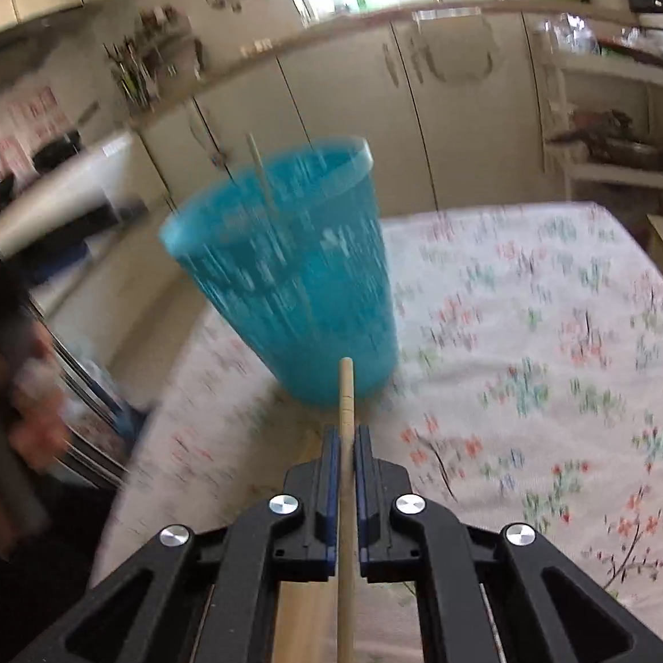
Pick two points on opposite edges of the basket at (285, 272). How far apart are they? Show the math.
Real size ≈ 11.4 cm
Opposite edges: (200, 291), (387, 264)
Size in the image = √((387 − 200)² + (291 − 264)²) = 189 px
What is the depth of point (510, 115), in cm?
75.8
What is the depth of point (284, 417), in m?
0.27
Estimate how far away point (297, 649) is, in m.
0.14
